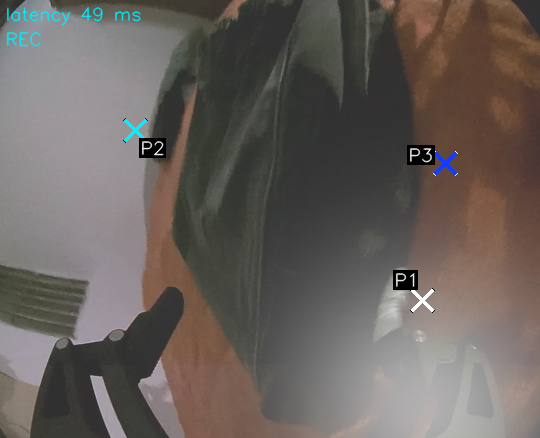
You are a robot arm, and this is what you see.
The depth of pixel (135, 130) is 91.2 centimetres.
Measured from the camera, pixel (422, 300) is 10.1 centimetres away.
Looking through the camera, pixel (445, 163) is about 9.5 centimetres away.
